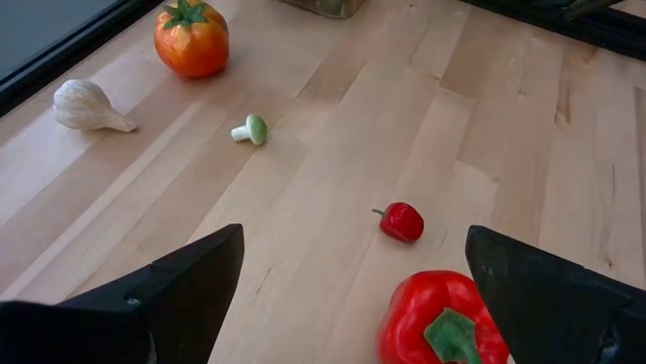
- Suppose the robot spins its wrist half a turn around the camera's viewing axis. Would the tiny red pepper at (x=401, y=219) then appear right or left of the white garlic bulb?
- Left
- Would the white garlic bulb be left of centre in a horizontally flipped copy of this image?
- No
